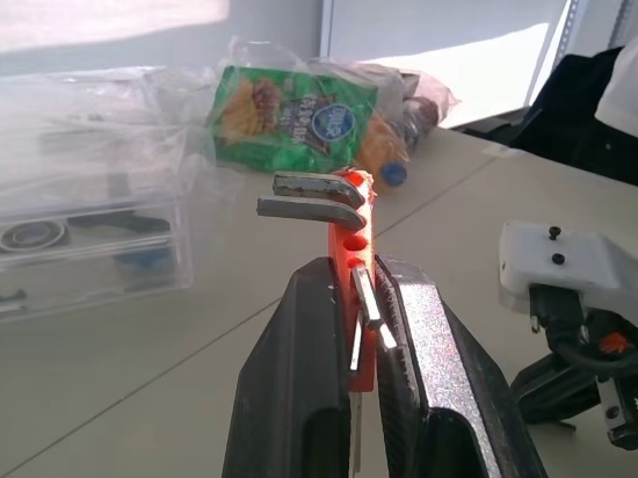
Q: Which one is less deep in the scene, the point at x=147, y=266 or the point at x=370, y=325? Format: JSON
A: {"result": "point at x=370, y=325"}
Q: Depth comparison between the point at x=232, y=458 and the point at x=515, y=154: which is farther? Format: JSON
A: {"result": "point at x=515, y=154"}
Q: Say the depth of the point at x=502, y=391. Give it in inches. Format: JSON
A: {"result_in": 2.5}
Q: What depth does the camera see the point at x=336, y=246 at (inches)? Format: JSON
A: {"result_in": 3.5}
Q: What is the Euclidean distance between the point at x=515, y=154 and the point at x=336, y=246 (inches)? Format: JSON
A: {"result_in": 26.7}
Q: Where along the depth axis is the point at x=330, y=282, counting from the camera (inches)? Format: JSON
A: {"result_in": 3.1}
